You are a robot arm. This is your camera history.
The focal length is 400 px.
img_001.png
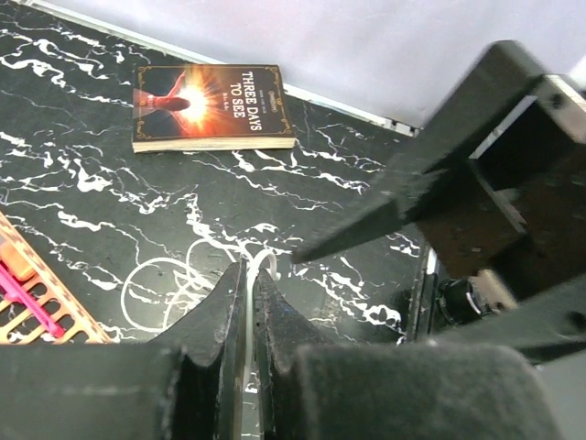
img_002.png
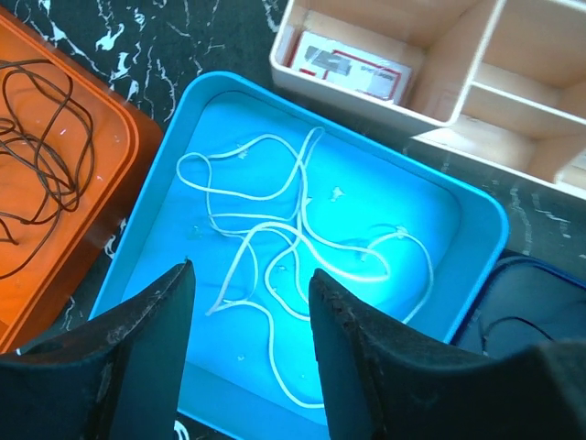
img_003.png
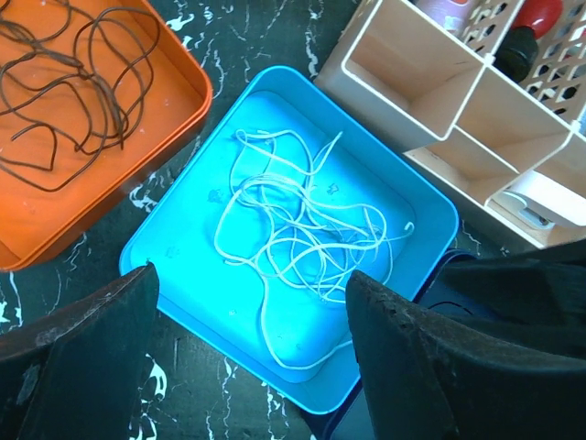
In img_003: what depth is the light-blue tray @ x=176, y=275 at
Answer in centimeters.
~30.1 cm
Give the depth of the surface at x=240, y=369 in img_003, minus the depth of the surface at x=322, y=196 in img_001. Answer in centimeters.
-20.3 cm
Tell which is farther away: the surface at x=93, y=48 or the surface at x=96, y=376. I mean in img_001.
the surface at x=93, y=48
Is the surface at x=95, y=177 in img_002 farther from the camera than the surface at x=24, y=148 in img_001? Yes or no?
no
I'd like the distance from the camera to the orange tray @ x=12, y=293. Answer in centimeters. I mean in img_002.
~26.4 cm
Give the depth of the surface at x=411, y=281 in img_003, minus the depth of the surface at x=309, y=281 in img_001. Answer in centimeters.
-16.2 cm
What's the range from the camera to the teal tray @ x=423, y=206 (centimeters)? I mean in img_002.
~26.6 cm
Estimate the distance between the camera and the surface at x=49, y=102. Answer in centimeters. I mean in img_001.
~49.3 cm
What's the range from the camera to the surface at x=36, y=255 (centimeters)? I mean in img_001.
~38.6 cm
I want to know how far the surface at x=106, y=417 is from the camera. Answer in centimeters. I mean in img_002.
~6.2 cm
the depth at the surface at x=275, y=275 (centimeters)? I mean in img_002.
~26.8 cm
